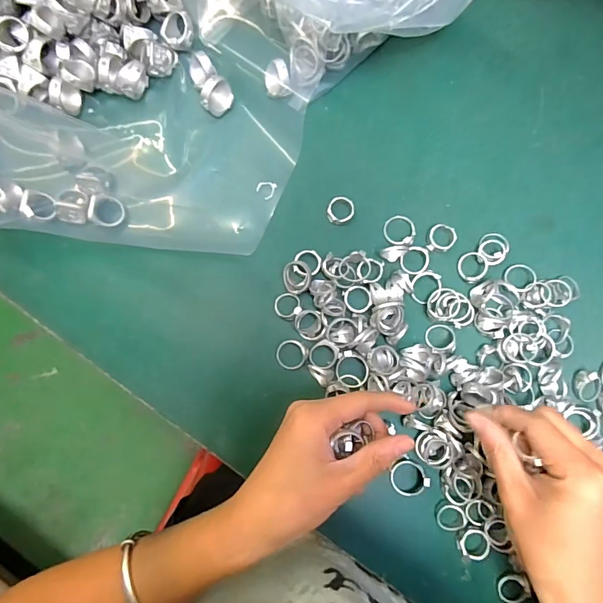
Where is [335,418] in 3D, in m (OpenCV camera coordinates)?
(0.021, 0.071, 0.258)

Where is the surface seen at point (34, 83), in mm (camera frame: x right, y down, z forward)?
(-206, -169, 328)

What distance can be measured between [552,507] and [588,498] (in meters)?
0.018

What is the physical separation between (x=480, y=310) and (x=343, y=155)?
0.551ft

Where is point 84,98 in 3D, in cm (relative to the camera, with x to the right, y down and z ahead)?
(-17.7, -16.5, 34.6)

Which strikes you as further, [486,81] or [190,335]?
[486,81]

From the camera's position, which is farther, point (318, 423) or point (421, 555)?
point (421, 555)

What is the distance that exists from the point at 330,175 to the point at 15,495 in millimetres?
1088

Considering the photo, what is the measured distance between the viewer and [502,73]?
380mm

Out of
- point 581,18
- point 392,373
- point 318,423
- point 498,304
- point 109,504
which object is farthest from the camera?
point 109,504

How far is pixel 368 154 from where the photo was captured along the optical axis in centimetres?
35.6

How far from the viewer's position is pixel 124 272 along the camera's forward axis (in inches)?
13.25

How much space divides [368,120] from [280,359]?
8.39 inches

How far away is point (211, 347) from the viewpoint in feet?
1.102

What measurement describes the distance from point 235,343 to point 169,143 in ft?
0.571

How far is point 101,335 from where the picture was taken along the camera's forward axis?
331 mm

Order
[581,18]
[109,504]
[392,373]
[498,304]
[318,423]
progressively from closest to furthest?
[318,423], [392,373], [498,304], [581,18], [109,504]

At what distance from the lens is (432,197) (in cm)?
35.9

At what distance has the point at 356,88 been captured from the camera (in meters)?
0.361

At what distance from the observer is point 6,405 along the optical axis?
39.16 inches

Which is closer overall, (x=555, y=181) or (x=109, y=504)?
(x=555, y=181)

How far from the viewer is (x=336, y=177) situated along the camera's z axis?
0.352 metres

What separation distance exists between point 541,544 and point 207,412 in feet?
0.761
